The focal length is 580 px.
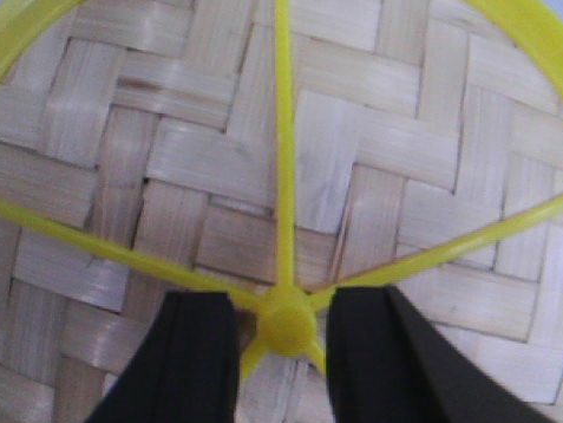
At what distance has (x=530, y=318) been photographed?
0.533 ft

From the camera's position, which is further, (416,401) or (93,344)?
(93,344)

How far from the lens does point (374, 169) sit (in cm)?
15.0

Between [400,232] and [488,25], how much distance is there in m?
0.064

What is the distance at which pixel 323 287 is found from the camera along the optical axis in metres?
0.148

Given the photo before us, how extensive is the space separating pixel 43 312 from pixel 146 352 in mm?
75

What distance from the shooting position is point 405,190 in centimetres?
15.1

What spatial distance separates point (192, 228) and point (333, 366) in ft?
0.187

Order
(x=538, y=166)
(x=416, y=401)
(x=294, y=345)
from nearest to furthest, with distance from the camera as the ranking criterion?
(x=416, y=401) → (x=294, y=345) → (x=538, y=166)

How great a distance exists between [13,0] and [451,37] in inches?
4.73

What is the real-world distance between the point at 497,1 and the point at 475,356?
9.8 centimetres

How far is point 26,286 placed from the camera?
0.156 m

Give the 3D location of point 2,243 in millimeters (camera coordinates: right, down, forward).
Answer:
(-74, 9, 156)

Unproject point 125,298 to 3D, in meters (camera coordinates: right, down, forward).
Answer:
(-0.040, 0.022, 0.151)

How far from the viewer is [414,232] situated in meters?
0.151

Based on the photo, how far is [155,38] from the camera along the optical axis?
152 mm

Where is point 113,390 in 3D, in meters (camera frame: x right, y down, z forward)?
(-0.024, 0.025, 0.085)

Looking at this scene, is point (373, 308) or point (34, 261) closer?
point (373, 308)

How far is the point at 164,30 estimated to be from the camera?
0.498 ft

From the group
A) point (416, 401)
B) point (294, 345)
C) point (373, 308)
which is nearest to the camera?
point (416, 401)

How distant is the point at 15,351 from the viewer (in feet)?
0.522

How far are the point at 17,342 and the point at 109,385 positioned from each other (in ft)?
0.092
